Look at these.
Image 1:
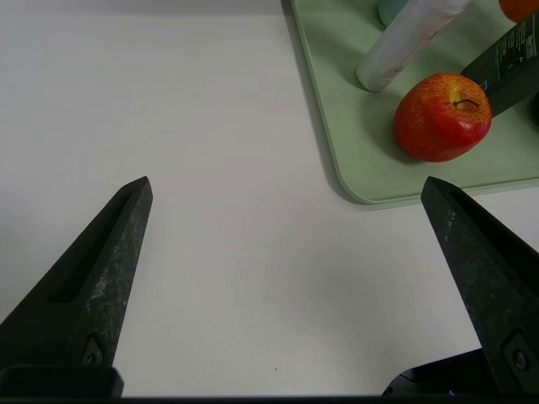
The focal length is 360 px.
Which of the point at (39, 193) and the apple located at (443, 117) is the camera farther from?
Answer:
the apple located at (443, 117)
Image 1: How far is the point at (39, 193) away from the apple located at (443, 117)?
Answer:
about 33.8 cm
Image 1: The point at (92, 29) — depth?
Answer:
about 32.8 cm
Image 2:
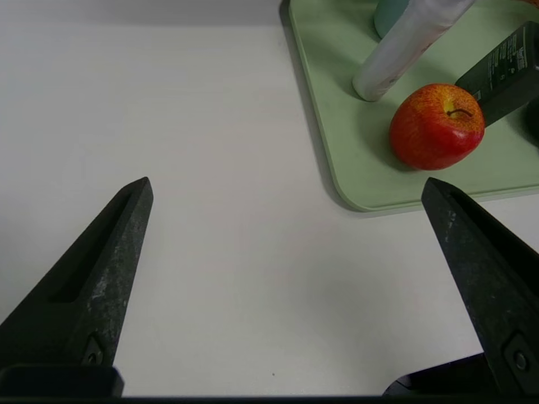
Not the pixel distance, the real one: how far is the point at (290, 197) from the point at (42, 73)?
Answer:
about 24.8 cm
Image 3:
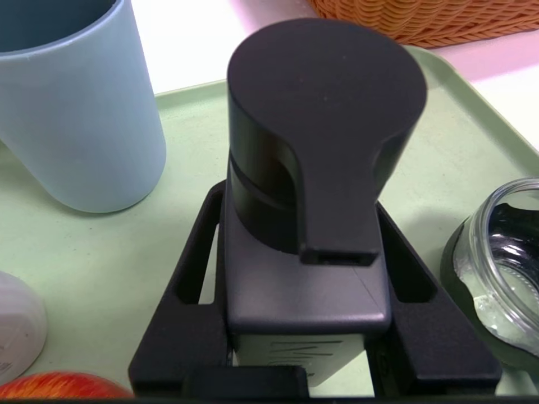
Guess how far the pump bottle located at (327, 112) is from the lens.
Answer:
about 6.0 cm
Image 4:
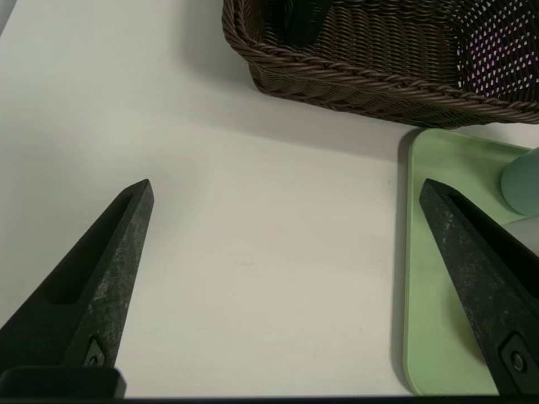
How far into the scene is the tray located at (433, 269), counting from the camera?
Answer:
about 35.6 cm
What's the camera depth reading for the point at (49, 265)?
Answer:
about 29.8 cm
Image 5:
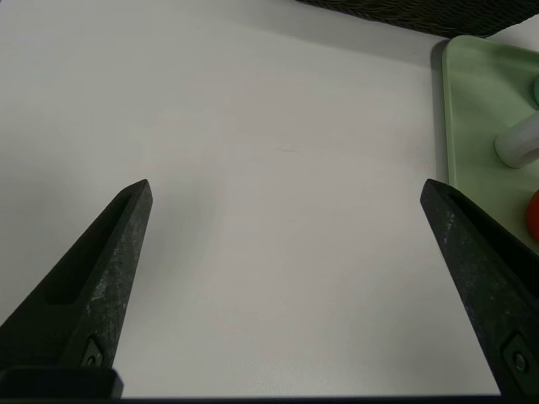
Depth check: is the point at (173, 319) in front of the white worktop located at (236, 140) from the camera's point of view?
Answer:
yes
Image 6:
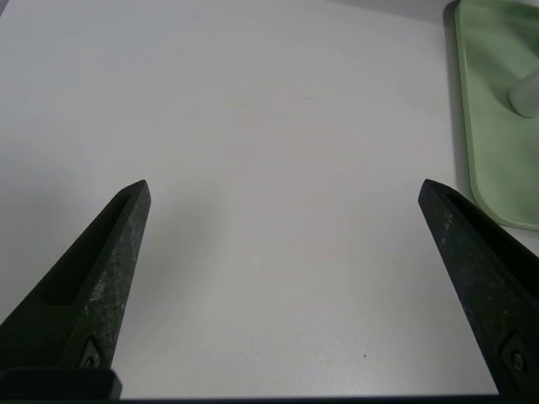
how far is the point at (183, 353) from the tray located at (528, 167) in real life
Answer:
about 34.4 cm
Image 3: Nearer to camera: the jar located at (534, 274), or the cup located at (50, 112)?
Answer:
the cup
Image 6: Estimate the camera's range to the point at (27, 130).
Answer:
about 27.3 cm
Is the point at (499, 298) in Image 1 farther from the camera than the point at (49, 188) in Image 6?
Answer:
no
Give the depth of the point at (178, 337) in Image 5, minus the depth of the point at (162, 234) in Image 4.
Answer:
-6.9 cm
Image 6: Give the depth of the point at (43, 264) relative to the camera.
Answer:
about 24.2 cm
